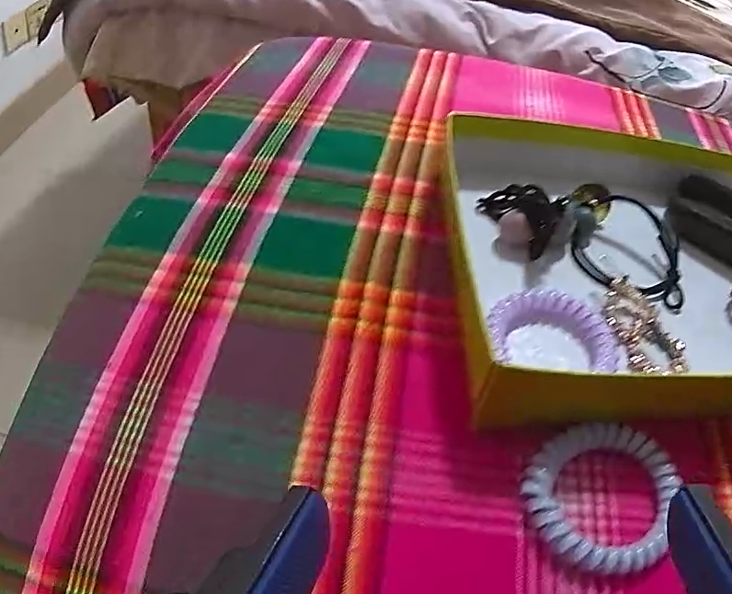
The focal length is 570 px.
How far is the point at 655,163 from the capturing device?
268mm

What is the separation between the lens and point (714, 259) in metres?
0.244

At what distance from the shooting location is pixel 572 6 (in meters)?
0.670

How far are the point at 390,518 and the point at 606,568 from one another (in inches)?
2.59

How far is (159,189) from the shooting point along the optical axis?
259mm

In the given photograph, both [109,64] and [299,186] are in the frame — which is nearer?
[299,186]

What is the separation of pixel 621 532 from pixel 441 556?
0.192 feet

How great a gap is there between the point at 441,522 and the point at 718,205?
24.1 centimetres

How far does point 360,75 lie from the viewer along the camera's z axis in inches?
13.79

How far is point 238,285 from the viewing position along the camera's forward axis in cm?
21.8

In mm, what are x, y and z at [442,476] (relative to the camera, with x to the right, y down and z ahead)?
(22, 55, 167)

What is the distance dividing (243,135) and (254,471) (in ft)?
0.625

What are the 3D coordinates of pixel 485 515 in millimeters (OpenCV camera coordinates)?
(34, 65, 158)

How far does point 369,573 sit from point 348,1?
629 mm

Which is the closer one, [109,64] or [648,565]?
[648,565]

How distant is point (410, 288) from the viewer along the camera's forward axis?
0.727 feet

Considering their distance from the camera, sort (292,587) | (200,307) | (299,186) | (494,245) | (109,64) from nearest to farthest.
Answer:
(292,587)
(200,307)
(494,245)
(299,186)
(109,64)

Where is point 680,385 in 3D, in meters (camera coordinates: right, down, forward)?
(0.099, 0.028, 0.158)

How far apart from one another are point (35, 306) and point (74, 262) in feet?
0.376

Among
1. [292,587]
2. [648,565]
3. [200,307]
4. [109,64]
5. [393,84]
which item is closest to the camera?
[292,587]

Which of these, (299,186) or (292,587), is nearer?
(292,587)

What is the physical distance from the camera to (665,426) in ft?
0.592

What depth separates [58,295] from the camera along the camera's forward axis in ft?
2.953
